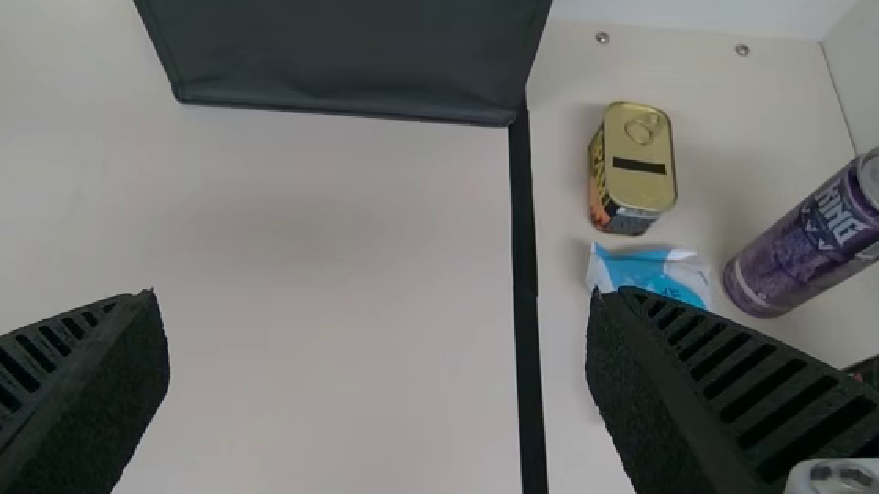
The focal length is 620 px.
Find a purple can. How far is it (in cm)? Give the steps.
Pixel: (865, 211)
Endpoints: (807, 197), (853, 272)
Span in pixels = √((853 - 807)² + (272 - 197)²) = 88 px
Physical span ≈ 5.5 cm
Depth = focal length × physical span / span in pixels = 620 × 5.5 / 88 = 38.8 cm
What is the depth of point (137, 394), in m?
0.100
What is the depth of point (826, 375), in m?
0.078
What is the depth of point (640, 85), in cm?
57.0
